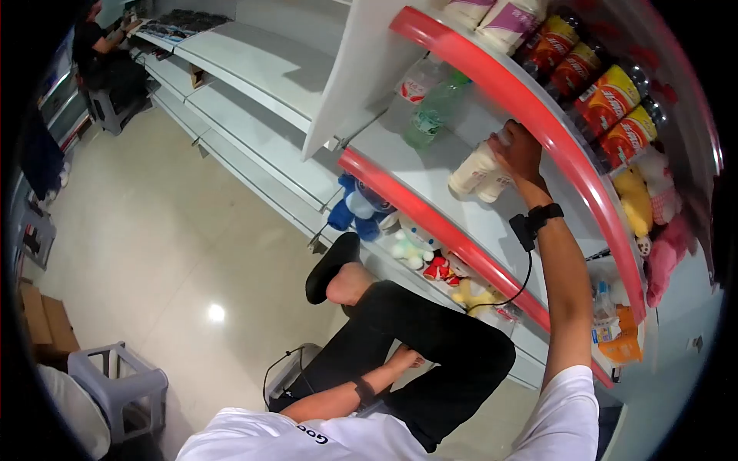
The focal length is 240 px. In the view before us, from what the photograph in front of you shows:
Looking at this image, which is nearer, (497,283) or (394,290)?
(497,283)

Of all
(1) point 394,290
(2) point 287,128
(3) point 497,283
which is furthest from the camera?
(2) point 287,128

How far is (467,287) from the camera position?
0.717m

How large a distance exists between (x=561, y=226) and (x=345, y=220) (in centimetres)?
58.0

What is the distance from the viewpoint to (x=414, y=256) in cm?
70.1

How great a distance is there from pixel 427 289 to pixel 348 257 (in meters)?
0.306

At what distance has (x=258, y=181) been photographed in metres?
0.952

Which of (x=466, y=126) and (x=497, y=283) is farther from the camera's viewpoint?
(x=466, y=126)

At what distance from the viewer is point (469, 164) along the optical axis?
419 millimetres

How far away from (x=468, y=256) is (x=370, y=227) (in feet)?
1.079

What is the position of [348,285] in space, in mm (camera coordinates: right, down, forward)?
(-49, 131, 541)

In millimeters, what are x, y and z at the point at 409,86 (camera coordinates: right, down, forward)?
(83, -296, 417)

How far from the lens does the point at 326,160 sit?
76.9 cm

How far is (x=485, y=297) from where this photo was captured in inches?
25.82

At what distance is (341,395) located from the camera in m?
0.371

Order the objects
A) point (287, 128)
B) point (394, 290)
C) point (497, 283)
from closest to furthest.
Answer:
point (497, 283) < point (394, 290) < point (287, 128)

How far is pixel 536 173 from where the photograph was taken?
342 millimetres

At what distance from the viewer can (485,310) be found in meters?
0.742

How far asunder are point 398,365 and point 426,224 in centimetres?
32.1

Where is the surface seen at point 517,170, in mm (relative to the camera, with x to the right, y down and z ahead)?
(254, -102, 338)

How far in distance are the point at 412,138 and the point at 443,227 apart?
0.735 ft

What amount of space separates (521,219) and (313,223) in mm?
811

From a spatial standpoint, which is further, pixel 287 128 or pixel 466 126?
pixel 287 128
